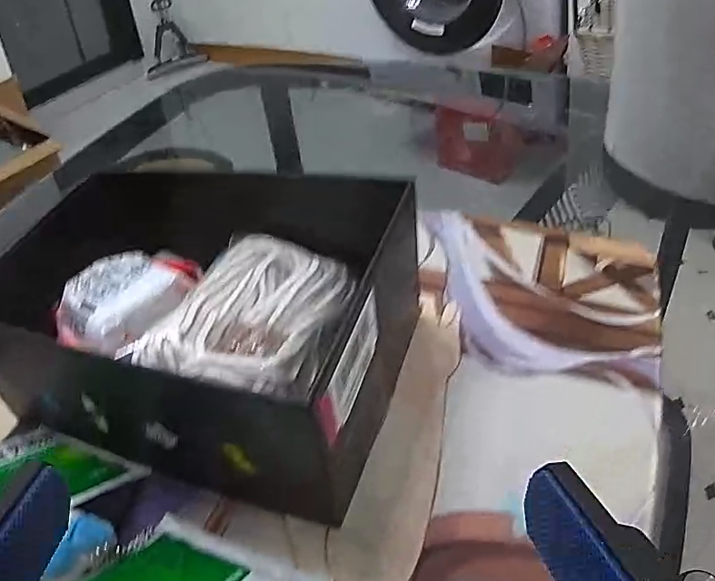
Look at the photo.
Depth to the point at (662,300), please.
10.5 inches

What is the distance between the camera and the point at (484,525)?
7.3 inches

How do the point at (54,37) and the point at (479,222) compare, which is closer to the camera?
The point at (479,222)

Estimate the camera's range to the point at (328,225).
9.8 inches

